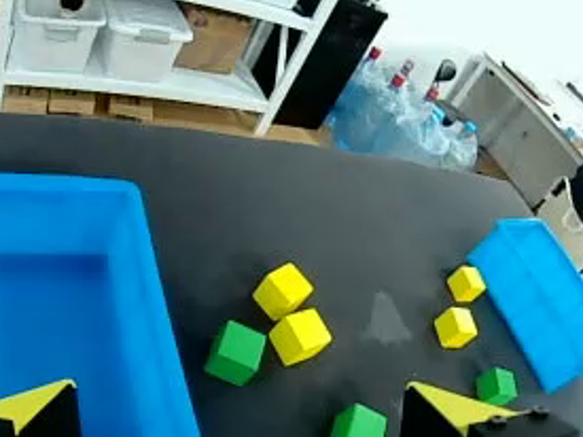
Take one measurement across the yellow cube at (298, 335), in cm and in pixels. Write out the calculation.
True size ≈ 4.0 cm
Edges: (277, 348), (323, 322)
Apparent size = √((323 - 277)² + (348 - 322)²) = 53 px
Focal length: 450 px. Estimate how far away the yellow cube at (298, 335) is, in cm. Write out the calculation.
Distance = focal length · true size / apparent size = 450 · 4.0 / 53 = 34.0 cm
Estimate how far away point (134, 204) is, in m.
0.284
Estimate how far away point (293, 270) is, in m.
0.356
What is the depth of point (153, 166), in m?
0.419
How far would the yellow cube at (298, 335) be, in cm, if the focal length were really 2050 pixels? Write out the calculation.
Distance = focal length · true size / apparent size = 2050 · 4.0 / 53 = 154.7 cm
